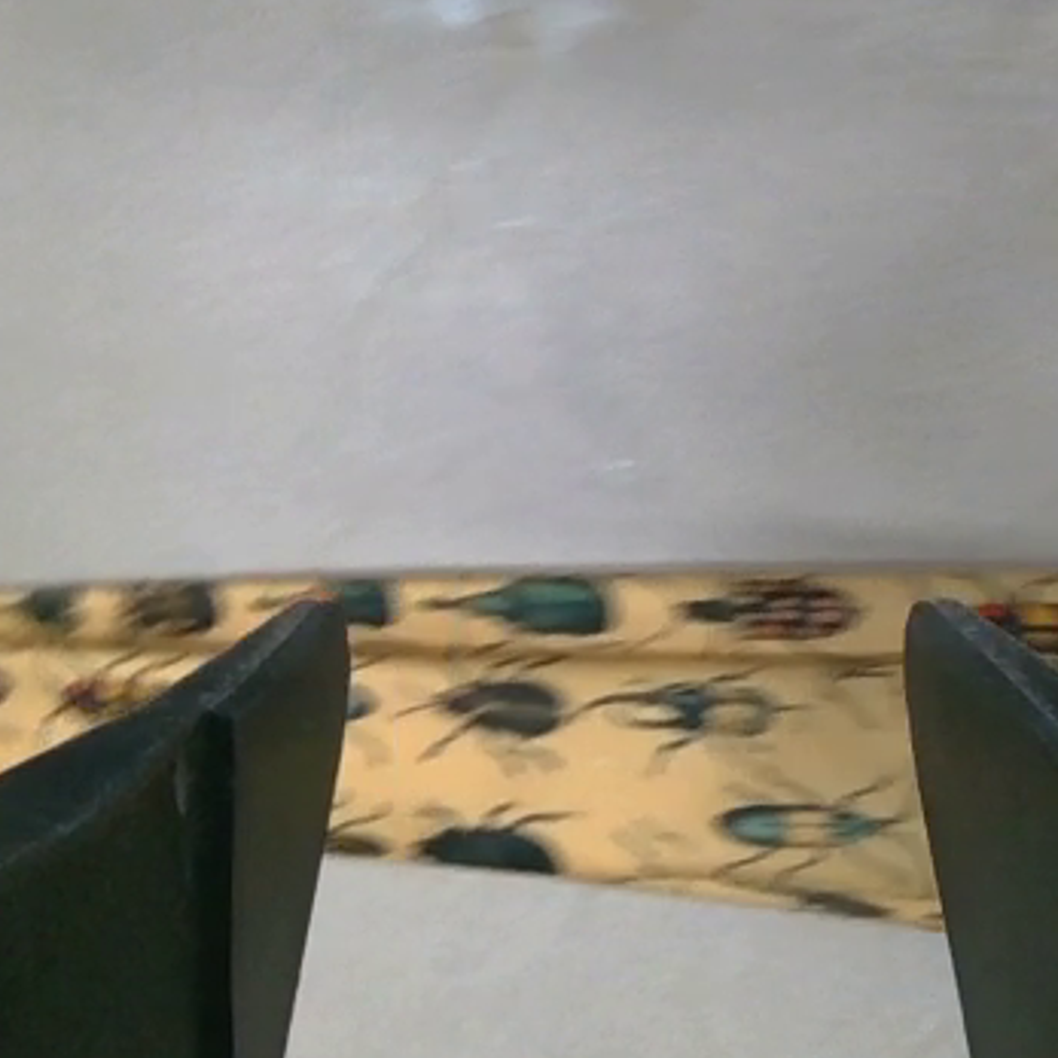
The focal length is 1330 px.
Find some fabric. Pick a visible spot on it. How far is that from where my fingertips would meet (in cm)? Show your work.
Where the fingertips would meet: at (623, 627), depth ≈ 15.0 cm
Fabric: at (626, 730), depth ≈ 21.1 cm
Forward = object depth - fingertip depth = 21.1 - 15.0 = 6.1 cm
Right of the fingertips ≈ 0.0 cm
Down from the fingertips ≈ 2.3 cm
Total distance = sqrt(forward^2 + right^2 + down^2) = sqrt(6.1^2 + 0.0^2 + 2.3^2) = 6.5 cm
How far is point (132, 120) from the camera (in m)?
0.23
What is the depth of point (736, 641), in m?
0.20
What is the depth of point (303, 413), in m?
0.23
